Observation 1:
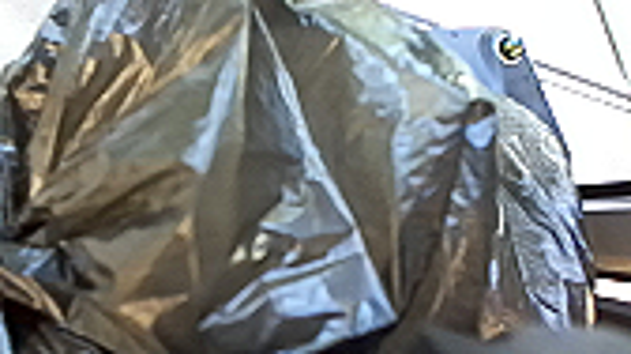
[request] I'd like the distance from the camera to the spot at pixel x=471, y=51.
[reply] 543 millimeters
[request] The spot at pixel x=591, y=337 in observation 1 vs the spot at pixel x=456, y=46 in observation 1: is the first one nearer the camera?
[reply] yes
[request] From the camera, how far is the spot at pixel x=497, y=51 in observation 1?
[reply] 567 millimeters
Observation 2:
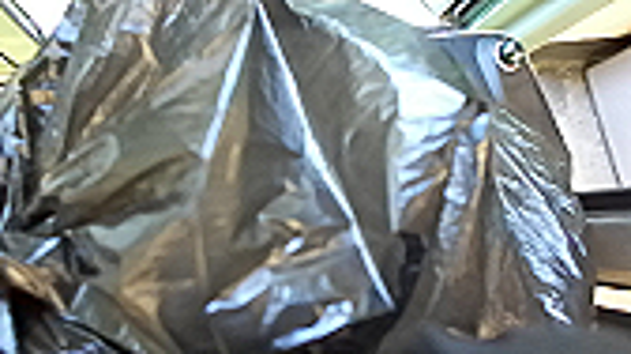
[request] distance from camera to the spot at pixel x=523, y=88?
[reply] 550 millimeters
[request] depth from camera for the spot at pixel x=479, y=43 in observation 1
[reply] 580 millimeters
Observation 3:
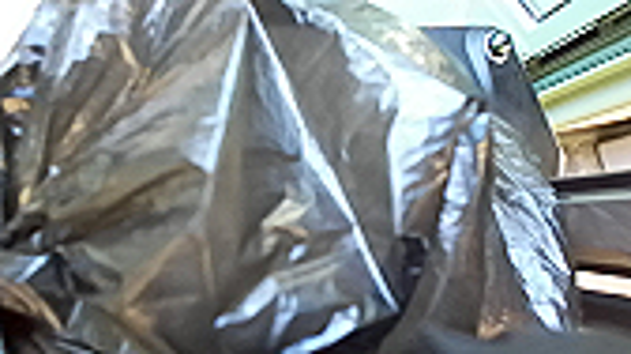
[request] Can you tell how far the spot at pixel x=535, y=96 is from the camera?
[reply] 598 millimeters
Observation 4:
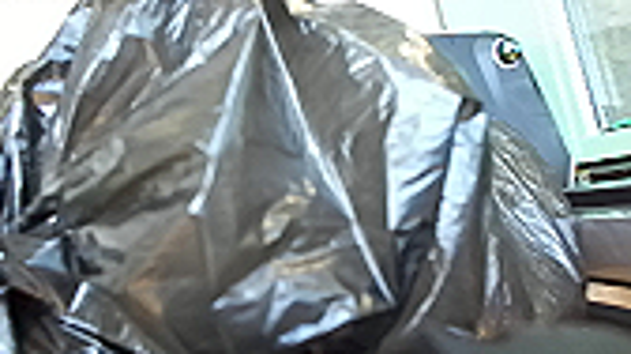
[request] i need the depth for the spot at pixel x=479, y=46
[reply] 580 millimeters
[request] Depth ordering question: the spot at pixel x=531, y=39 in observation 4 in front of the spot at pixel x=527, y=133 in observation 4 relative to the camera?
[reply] no
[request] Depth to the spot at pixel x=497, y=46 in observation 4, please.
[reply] 587 millimeters
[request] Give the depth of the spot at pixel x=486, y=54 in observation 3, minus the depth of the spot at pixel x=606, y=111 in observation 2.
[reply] -543 millimeters
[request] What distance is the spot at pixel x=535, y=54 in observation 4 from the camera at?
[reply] 703 millimeters
